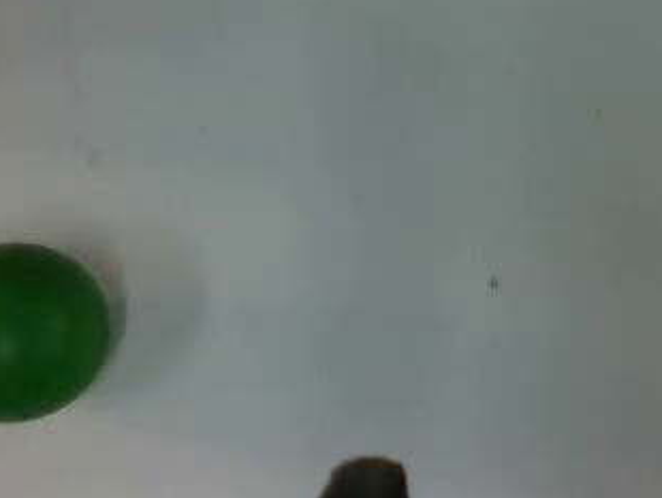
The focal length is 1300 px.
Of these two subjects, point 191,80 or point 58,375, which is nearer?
point 58,375

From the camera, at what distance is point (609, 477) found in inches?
13.28

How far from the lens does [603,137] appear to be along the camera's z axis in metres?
0.353

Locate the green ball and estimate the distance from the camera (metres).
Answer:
(11, 328), 0.323 metres

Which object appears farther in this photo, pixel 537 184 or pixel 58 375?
pixel 537 184

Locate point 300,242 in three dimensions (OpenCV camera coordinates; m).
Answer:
(-0.008, -0.002, 0.357)

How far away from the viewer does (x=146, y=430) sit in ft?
1.158

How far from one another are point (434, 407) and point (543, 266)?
0.048m

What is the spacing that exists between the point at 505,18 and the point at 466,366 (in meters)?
0.099

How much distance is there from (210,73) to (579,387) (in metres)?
0.134

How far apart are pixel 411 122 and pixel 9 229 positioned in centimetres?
11.3

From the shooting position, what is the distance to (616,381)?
13.43 inches

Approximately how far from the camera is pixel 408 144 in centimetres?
35.8

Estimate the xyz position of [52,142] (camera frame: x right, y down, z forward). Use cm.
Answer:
(-7.6, -3.0, 36.9)

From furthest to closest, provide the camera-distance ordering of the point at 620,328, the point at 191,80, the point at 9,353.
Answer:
the point at 191,80 → the point at 620,328 → the point at 9,353

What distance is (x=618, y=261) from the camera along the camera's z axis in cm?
34.7

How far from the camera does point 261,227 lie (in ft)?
1.177

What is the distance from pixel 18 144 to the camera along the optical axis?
37.0cm
